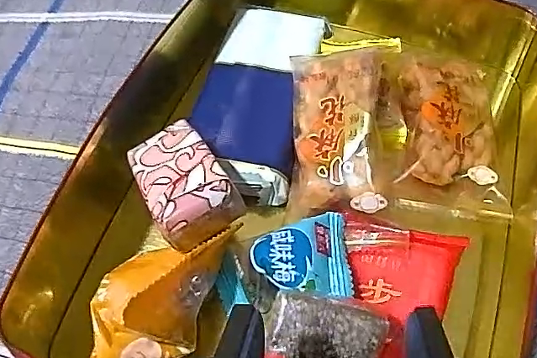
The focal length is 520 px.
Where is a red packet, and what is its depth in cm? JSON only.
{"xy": [408, 283], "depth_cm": 20.2}
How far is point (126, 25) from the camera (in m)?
0.30
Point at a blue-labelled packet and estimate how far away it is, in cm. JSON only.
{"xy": [298, 258], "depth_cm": 18.7}
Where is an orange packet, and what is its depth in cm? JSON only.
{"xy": [147, 317], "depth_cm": 17.1}
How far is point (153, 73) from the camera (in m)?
0.22
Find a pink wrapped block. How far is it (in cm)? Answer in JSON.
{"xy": [181, 195], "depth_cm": 18.5}
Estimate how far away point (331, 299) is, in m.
0.16
